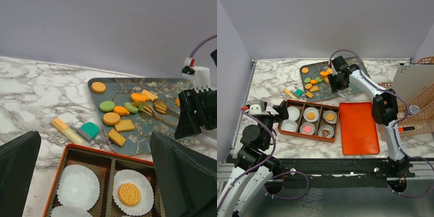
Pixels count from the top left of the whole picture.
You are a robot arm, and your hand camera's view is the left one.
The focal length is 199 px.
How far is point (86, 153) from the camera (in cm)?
43.1
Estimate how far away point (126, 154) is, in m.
0.497
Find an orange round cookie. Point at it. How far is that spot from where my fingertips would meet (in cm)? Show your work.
Where the fingertips would meet: at (94, 136), depth ≈ 14.9 cm
Orange round cookie: at (130, 194), depth ≈ 41.2 cm
Ahead = object depth - fingertip depth = 41.2 - 14.9 = 26.3 cm
Right of the fingertips ≈ 6.2 cm
Down from the fingertips ≈ 15.4 cm
Straight-line distance = √(ahead² + right² + down²) = √(26.3² + 6.2² + 15.4²) = 31.1 cm
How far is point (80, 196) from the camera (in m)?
0.397
